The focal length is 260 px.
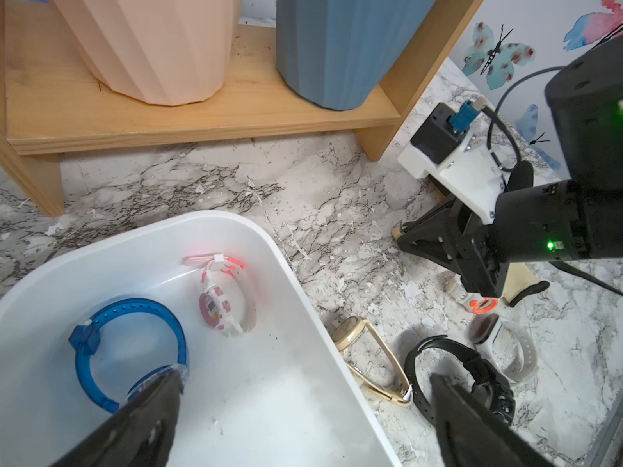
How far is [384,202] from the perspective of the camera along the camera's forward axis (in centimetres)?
34.9

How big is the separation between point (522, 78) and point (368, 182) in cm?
53.9

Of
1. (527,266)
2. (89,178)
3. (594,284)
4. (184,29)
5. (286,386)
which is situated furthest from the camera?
(594,284)

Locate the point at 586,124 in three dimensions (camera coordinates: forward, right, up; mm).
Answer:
(133, 134, 50)

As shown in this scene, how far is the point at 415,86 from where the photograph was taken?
0.295m

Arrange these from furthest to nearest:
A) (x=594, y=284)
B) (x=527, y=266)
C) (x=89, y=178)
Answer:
1. (x=594, y=284)
2. (x=527, y=266)
3. (x=89, y=178)

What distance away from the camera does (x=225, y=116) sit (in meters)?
0.225

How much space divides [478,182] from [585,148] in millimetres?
67

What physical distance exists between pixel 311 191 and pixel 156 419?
262 mm

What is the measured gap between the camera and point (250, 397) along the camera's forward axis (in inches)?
7.89

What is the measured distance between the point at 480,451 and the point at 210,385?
184 mm

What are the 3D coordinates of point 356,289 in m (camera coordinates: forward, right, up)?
(0.276, 0.047, -0.055)

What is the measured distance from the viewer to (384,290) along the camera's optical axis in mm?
287

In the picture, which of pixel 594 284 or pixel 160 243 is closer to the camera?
pixel 160 243

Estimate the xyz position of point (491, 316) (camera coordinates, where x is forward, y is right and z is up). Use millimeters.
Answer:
(307, 207, -90)

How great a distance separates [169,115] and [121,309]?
14.3 cm

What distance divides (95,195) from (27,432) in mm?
175

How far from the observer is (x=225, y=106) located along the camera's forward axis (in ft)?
0.755

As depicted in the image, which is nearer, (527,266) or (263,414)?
(263,414)

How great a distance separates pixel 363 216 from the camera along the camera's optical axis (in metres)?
0.326

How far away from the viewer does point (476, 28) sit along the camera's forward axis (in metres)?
0.654

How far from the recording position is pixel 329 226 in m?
0.302

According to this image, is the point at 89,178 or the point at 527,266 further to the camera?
the point at 527,266
